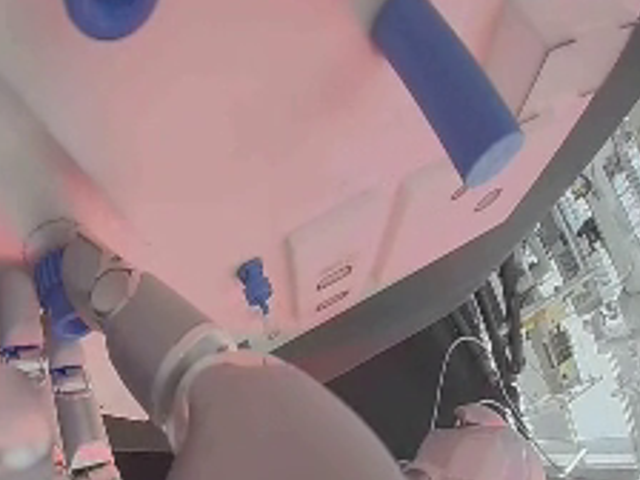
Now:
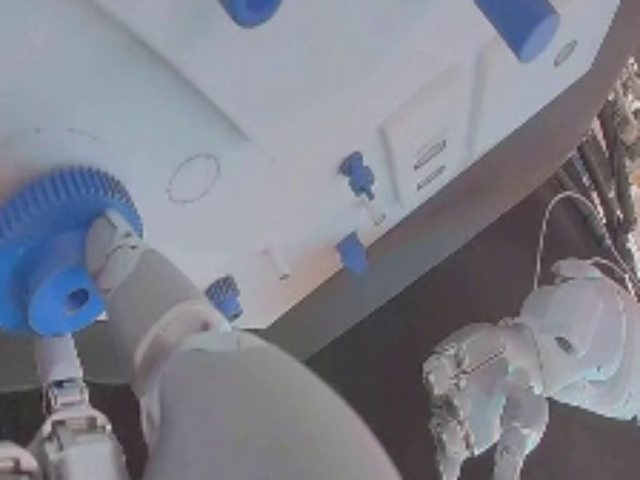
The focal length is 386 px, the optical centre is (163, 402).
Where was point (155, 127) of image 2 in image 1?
[0, 169]
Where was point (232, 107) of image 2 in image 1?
[92, 163]
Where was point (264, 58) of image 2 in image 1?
[139, 107]
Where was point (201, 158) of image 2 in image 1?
[61, 223]
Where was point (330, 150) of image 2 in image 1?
[225, 249]
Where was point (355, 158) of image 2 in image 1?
[254, 265]
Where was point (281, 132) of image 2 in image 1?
[158, 213]
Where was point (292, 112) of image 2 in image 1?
[175, 191]
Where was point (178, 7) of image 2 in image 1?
out of view
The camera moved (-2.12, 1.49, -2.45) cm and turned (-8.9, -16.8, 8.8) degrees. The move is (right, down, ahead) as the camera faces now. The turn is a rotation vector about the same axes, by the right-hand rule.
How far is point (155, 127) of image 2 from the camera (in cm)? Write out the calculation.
In image 1: (0, 169)
Lens distortion: too large to triangulate
Estimated depth ≈ 11.2 cm
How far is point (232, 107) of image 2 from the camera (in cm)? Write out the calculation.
In image 1: (92, 163)
Lens distortion: too large to triangulate
Estimated depth ≈ 10.1 cm
